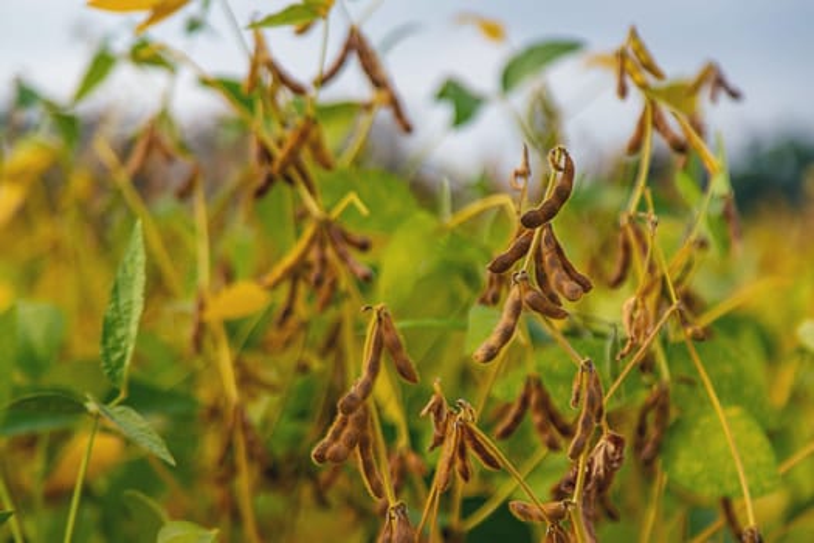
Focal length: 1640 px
What gripper opening do I need for the plant stem at (726, 430)? No need to be exact.
Roughly 4 mm
Guess the length of the mature pod cluster at (541, 258). No need to be exact.
Roughly 98 mm
Please, the length of the dried brown pod at (366, 374)? No need to be exact.
Roughly 43 mm
